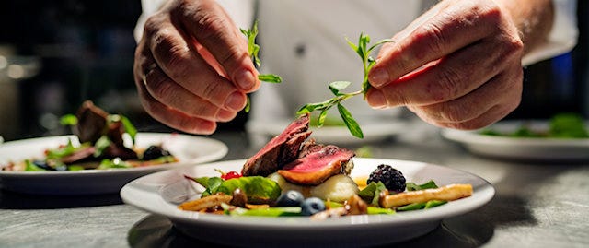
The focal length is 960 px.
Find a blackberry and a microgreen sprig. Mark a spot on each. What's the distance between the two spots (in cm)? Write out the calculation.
Blackberry: at (388, 178), depth ≈ 71.1 cm
Microgreen sprig: at (346, 84), depth ≈ 68.3 cm
Offset across the image ≈ 7.6 cm
Depth offset = 71.1 - 68.3 = 2.8 cm
Distance = √(offset across the image² + depth offset²) = √(7.6² + 2.8²) = 8.1 cm
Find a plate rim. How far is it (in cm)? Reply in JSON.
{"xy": [305, 221], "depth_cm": 57.3}
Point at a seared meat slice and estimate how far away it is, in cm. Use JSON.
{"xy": [317, 164], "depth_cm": 70.3}
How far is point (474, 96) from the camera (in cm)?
74.9
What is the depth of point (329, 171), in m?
0.69
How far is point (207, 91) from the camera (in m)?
0.74
